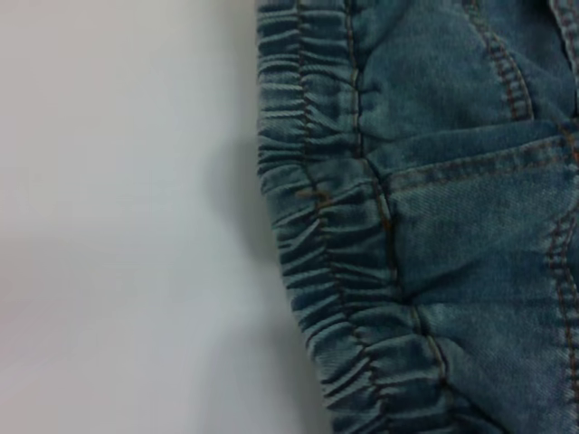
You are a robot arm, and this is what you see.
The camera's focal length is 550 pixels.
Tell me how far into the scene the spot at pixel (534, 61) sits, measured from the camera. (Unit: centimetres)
25.2 centimetres
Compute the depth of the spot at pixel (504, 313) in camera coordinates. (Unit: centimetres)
19.9 centimetres
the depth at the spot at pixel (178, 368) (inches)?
8.3 inches
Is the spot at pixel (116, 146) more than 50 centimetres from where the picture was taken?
no
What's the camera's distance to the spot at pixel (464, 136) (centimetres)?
21.4 centimetres
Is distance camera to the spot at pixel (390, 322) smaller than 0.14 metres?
no
